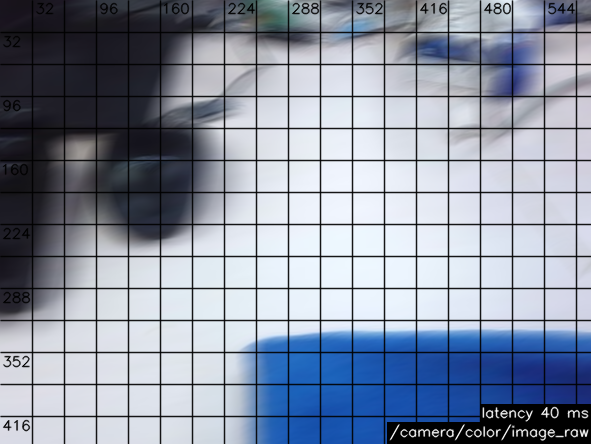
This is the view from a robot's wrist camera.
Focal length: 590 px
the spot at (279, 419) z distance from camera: 0.221 m
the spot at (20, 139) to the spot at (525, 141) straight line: 0.333 m
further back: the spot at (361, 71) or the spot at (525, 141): the spot at (361, 71)
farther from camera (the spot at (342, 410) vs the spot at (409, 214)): the spot at (409, 214)
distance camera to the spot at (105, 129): 0.410 m
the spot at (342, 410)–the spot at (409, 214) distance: 0.160 m
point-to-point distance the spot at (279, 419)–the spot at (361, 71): 0.369 m
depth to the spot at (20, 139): 0.323 m
